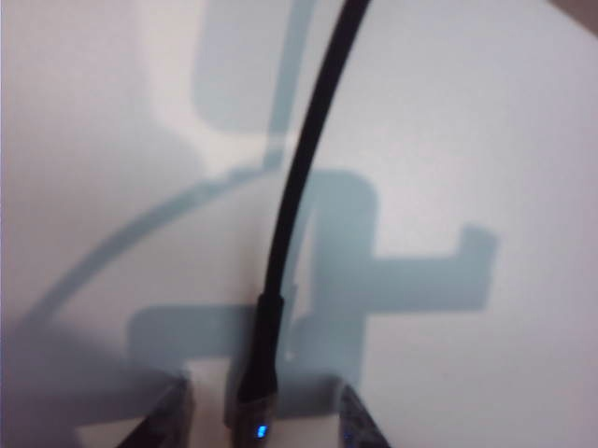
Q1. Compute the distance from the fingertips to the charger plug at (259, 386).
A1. Approx. 0.3cm.

